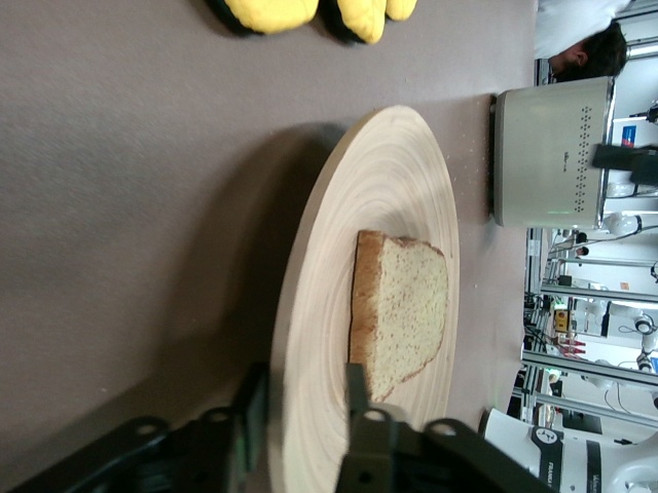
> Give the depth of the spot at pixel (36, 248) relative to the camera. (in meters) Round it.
Estimated at 0.12 meters.
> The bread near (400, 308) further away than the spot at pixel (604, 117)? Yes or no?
No.
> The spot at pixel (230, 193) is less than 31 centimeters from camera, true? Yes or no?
Yes.
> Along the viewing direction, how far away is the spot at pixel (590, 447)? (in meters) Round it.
I'd estimate 0.76 meters.
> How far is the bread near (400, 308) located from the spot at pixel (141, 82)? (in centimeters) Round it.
They're about 21 centimeters apart.
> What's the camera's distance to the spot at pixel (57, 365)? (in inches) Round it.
Around 5 inches.
